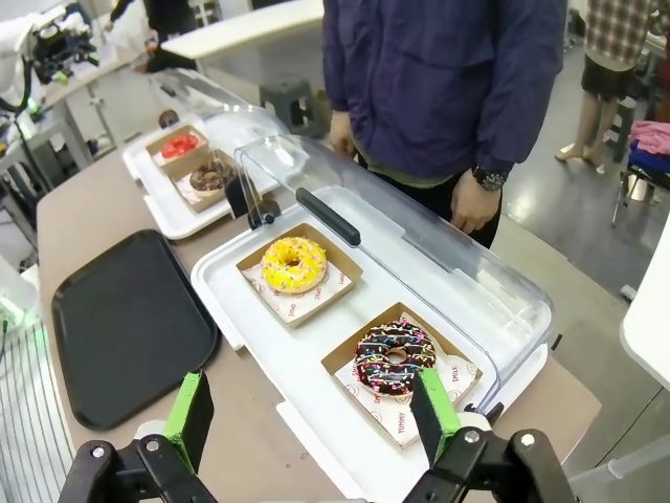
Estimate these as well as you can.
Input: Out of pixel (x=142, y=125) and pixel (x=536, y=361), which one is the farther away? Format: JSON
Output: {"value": "pixel (x=142, y=125)"}
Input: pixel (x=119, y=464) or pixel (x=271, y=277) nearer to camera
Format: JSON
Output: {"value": "pixel (x=119, y=464)"}
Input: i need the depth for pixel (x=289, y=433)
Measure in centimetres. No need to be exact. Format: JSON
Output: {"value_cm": 41}
